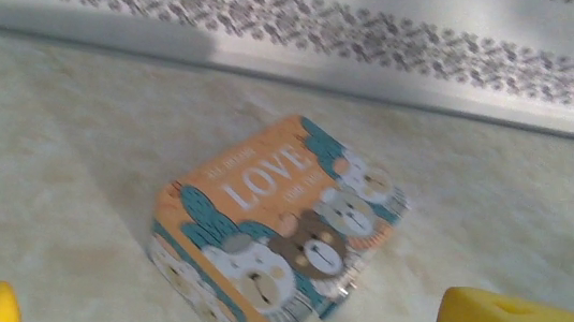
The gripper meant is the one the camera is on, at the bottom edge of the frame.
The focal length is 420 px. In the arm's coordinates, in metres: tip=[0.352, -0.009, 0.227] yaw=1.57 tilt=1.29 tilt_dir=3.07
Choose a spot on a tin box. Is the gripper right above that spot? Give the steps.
Tin box: at (280, 230)
Where the gripper would land: below the image
Gap right in the image ~ 0.073 m
Gap up in the image ~ 0.134 m
Image right, in the arm's axes = (cos(yaw), sin(yaw)) = (cos(1.57), sin(1.57)) = (0.001, 1.000)
Image up, in the arm's axes = (-sin(yaw), cos(yaw)) = (-1.000, 0.001)
Move = gap right * image right + gap up * image up = 0.073 * (0.001, 1.000) + 0.134 * (-1.000, 0.001) = (-0.134, 0.073) m
New position = tip + move = (0.352, -0.009) + (-0.134, 0.073) = (0.218, 0.064) m
Distance to move = sqrt((-0.134)**2 + 0.073**2) = 0.153 m
Lined up (within 0.02 m)? 0.153 >= 0.02, so no
